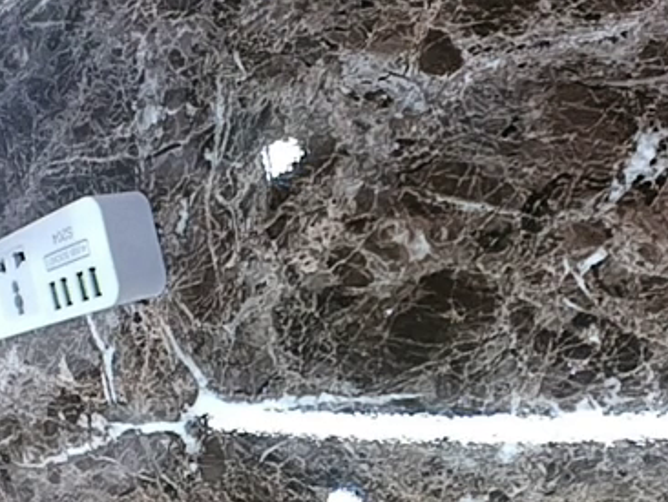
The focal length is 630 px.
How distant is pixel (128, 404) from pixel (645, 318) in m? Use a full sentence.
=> The real-world distance between pixel (645, 318) and pixel (128, 404) is approximately 0.243 m.
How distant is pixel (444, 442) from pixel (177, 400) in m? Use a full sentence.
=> The real-world distance between pixel (177, 400) and pixel (444, 442) is approximately 0.130 m.
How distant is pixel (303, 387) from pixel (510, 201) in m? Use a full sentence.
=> The real-world distance between pixel (510, 201) and pixel (303, 387) is approximately 0.112 m.
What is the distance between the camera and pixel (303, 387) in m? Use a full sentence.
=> The picture puts pixel (303, 387) at a depth of 0.251 m.
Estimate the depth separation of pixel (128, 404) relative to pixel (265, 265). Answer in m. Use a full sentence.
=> Pixel (128, 404) is more remote from the camera than pixel (265, 265) by 0.049 m.
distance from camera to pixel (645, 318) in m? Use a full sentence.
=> The range from the camera to pixel (645, 318) is 0.187 m.
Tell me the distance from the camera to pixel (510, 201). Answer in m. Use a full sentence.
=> The depth of pixel (510, 201) is 0.205 m.
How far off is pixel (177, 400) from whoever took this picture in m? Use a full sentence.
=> From the lens, pixel (177, 400) is about 0.284 m away.
